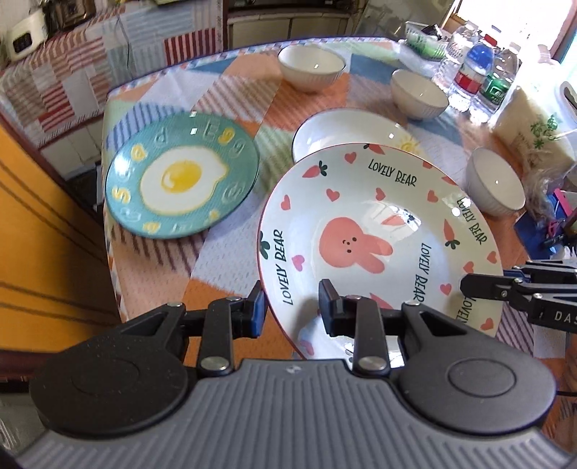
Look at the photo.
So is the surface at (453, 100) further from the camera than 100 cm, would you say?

Nope

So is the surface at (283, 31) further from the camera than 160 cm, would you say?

Nope

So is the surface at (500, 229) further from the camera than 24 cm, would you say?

Yep

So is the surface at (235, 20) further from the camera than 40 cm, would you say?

Yep

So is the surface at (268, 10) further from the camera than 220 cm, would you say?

Nope

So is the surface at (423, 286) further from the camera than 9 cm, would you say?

Yep

